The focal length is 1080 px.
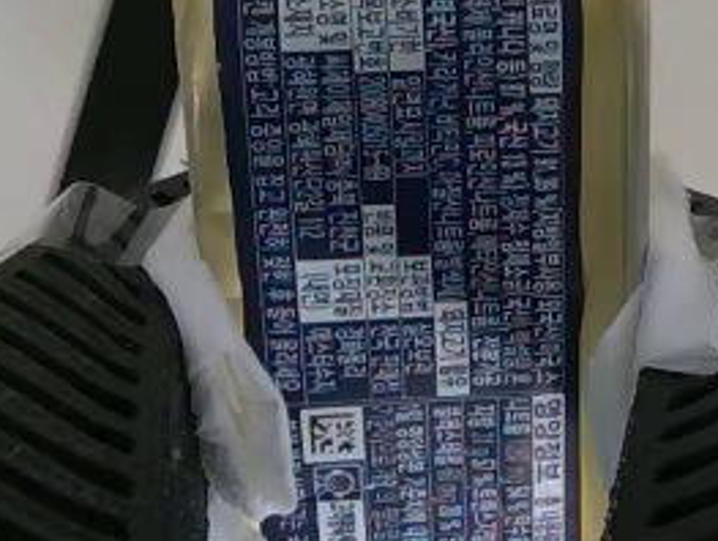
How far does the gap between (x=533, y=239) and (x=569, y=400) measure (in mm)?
18

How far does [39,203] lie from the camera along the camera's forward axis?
0.227 m

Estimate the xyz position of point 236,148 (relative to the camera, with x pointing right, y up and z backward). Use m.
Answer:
(-0.011, 0.012, -0.103)

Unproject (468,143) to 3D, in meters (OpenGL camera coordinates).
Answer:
(0.011, 0.012, -0.102)

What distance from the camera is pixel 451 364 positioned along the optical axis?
10.9 centimetres

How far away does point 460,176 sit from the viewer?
103 millimetres

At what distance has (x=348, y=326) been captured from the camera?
0.108 metres

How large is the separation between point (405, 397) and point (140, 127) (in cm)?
13.5

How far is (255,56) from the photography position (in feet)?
0.329

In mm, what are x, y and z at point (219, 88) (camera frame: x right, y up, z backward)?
(-13, 17, -102)

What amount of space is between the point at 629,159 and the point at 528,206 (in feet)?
0.035

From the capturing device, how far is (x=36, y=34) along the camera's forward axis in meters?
0.220

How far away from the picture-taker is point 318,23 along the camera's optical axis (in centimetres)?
9.9

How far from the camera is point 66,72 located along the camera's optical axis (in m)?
0.223

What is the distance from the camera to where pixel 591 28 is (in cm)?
9.8
